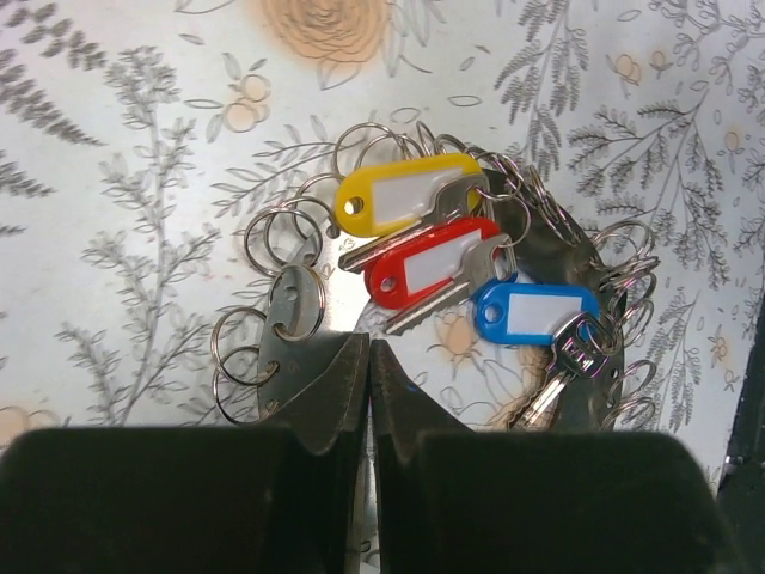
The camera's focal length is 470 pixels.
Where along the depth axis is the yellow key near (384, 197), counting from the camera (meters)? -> ~0.14 m
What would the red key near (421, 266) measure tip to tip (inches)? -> ~2 in
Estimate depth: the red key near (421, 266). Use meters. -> ~0.15 m
